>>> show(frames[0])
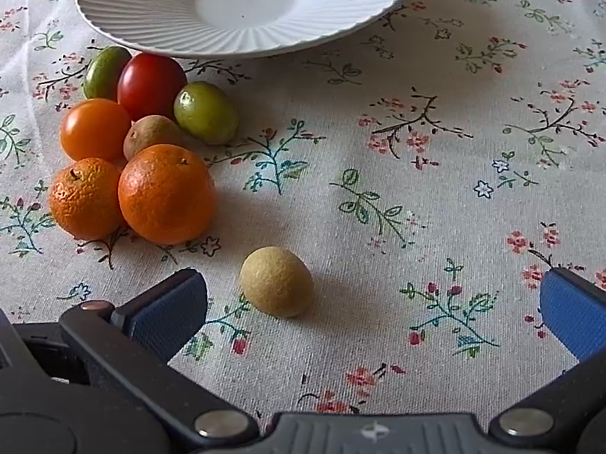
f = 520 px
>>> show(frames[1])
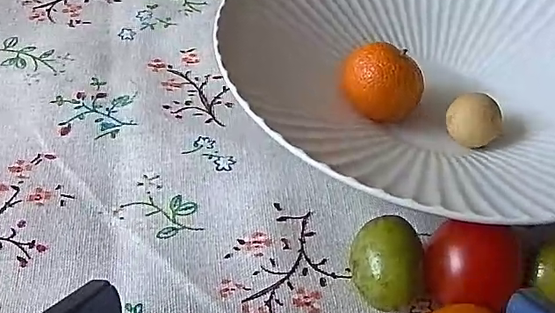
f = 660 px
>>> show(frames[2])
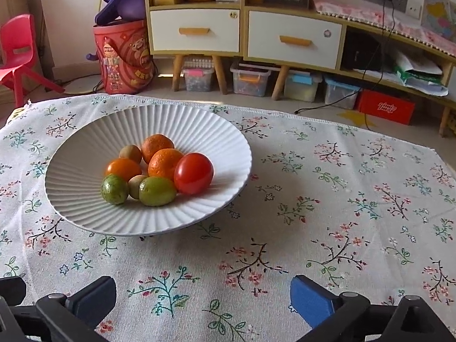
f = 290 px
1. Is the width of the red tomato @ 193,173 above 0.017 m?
yes
